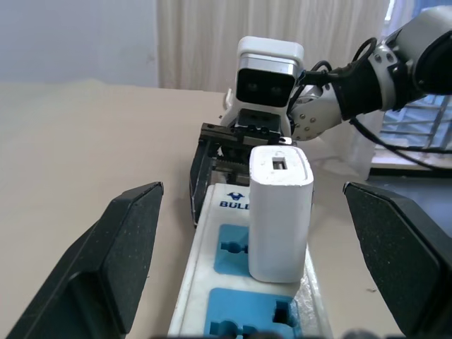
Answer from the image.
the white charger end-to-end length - 6 centimeters.
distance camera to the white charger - 11 centimeters.
